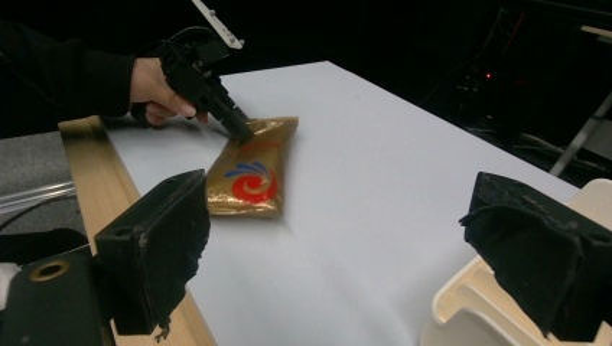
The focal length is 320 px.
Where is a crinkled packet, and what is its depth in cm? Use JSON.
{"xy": [246, 176], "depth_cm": 32.5}
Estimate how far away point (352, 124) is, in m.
0.510
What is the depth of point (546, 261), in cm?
6.9
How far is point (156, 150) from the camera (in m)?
0.392
